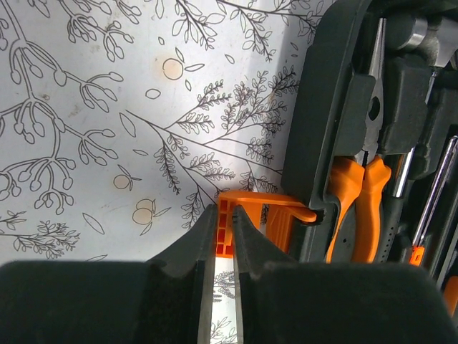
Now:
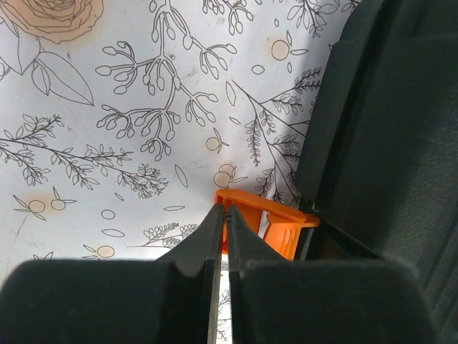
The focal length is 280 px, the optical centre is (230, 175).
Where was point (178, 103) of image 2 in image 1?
[68, 147]
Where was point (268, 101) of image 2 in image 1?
[173, 124]
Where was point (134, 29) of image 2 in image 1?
out of view
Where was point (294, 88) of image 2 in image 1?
[198, 106]
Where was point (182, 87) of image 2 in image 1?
[68, 128]
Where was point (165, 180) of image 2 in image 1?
[75, 232]
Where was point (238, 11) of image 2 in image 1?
[113, 35]
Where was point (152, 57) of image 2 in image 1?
[19, 102]
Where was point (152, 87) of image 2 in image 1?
[29, 135]
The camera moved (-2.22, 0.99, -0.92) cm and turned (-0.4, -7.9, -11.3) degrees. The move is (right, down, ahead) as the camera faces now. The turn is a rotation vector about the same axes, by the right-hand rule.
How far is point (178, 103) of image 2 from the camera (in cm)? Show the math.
Same point in image 1: (68, 147)
Lens distortion: small
Without the rotation = (68, 147) rotated by (0.4, 7.9, 11.3) degrees = (124, 121)
Parallax in x = 124 - 178 = -54 px
Pixels from centre = 124 - 230 = -106 px
Depth = (focal length × move right - pixels from centre × move ahead) / parallax = (280 × (-2.22) - (-106) × (-0.92)) / (-54) = (-621.6 - 97.52) / (-54) = -719.12 / (-54) = 13.3 cm
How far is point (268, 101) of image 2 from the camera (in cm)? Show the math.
Same point in image 1: (173, 124)
Lens distortion: small
Without the rotation = (173, 124) rotated by (0.4, 7.9, 11.3) degrees = (223, 117)
Parallax in x = 223 - 268 = -45 px
Pixels from centre = 223 - 230 = -7 px
Depth = (focal length × move right - pixels from centre × move ahead) / parallax = (280 × (-2.22) - (-7) × (-0.92)) / (-45) = (-621.6 - 6.44) / (-45) = -628.04 / (-45) = 14.0 cm
